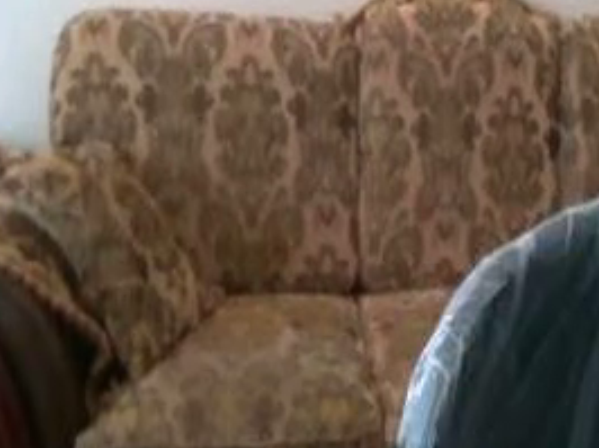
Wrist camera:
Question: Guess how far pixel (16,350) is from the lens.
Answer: 1.29 m

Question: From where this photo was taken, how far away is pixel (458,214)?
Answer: 1.82 m

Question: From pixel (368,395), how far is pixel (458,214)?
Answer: 0.61 m

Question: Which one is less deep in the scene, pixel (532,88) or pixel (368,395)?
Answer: Pixel (368,395)

